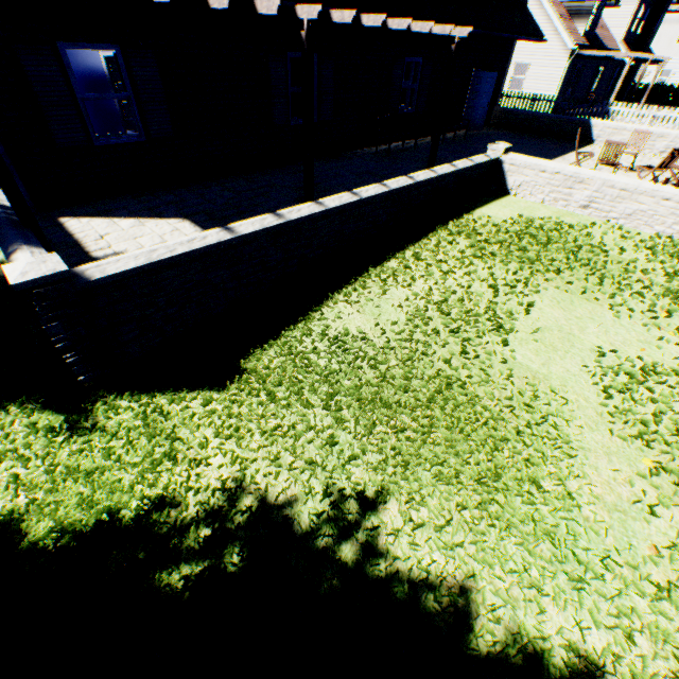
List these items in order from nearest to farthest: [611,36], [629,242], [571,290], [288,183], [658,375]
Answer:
[658,375] → [571,290] → [629,242] → [288,183] → [611,36]

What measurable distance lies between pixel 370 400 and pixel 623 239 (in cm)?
677

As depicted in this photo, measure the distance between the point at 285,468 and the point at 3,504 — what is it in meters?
2.81

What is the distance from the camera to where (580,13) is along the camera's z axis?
65.7 feet

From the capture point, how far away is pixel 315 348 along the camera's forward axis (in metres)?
4.65

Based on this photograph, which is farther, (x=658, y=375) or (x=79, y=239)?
(x=79, y=239)

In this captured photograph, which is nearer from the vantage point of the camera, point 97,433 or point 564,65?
point 97,433

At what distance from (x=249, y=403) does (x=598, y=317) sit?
5.18 m

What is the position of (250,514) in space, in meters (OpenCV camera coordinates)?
(-0.84, 1.65, 3.21)

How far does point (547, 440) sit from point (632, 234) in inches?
242

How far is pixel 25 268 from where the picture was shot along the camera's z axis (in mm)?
3150

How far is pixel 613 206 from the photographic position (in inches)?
300

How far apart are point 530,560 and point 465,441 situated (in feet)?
3.65

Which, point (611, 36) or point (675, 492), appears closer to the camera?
point (675, 492)

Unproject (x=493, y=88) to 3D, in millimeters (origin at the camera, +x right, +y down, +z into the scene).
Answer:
(7332, -11917, 16125)

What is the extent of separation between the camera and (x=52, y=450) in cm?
370

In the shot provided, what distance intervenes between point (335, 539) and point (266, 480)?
34.4 inches

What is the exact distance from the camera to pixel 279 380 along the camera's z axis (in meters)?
4.22

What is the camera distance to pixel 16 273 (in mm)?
3125

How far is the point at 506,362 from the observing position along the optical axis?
4402 millimetres

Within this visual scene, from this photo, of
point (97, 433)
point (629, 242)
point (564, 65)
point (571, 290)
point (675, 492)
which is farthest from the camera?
point (564, 65)

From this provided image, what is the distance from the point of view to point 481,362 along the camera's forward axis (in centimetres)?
443

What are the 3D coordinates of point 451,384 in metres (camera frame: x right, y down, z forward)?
(1.38, 0.56, 4.20)
